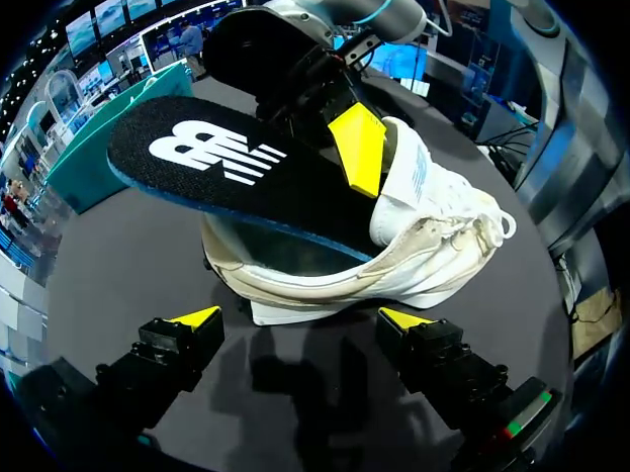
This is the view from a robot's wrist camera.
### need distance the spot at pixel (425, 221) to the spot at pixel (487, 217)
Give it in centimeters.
9.5 cm

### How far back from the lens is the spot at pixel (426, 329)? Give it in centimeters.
7.1 cm

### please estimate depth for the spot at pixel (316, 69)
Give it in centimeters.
10.6 cm

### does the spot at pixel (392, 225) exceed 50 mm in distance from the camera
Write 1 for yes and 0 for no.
1

